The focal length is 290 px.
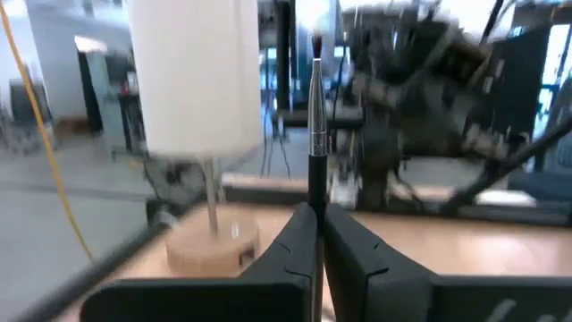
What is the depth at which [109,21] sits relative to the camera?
419.2 centimetres

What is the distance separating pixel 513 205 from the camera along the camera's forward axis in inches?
22.31

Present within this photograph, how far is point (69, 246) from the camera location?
2003 millimetres

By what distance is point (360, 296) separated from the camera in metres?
0.063

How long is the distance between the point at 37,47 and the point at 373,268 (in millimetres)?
5618

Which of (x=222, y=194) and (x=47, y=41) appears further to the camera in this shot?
(x=47, y=41)

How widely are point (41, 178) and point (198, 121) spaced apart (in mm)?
4212

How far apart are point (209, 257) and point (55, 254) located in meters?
2.154

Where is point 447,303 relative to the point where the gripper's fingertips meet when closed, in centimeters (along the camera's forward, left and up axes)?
(-7.4, -0.9, 0.2)

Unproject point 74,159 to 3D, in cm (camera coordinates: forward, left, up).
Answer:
(416.7, 310.6, 6.6)

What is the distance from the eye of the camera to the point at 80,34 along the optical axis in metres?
4.150

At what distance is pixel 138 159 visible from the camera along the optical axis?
13.038ft

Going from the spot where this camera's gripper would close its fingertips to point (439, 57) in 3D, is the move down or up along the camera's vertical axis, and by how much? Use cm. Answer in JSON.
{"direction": "up", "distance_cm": 12.6}

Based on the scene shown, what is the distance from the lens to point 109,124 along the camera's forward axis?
4.321 m

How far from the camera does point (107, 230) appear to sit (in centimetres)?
221.3

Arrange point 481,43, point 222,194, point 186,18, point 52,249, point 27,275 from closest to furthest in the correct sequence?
point 481,43, point 186,18, point 222,194, point 27,275, point 52,249

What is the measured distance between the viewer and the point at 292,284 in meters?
0.035

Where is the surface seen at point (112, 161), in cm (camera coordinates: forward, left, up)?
(403.5, 247.2, 3.9)

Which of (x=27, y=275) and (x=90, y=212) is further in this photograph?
(x=90, y=212)

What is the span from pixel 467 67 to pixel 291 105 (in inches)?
31.07

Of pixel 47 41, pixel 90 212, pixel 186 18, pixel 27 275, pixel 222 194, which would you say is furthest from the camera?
pixel 47 41

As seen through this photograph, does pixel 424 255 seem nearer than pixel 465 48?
No

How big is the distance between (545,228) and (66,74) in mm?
5473

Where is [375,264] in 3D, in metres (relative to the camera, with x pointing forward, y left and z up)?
(0.062, -0.019, -0.022)

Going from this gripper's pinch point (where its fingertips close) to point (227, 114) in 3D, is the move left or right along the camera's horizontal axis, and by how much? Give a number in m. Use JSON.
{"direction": "left", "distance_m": 0.082}

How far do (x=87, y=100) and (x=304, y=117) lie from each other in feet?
15.276

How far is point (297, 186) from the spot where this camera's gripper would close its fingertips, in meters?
0.568
